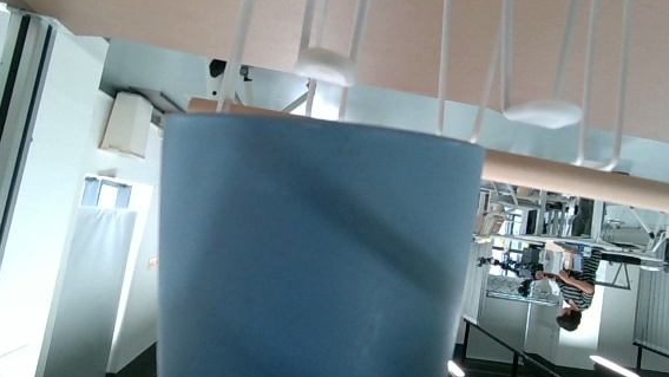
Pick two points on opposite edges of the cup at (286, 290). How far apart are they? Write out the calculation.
True size ≈ 6.5 cm
Edges: (159, 284), (462, 299)
Size in the image = √((462 - 159)² + (299 - 284)²) = 303 px
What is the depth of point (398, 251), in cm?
8.6
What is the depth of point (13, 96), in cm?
60.8
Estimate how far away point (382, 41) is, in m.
0.482
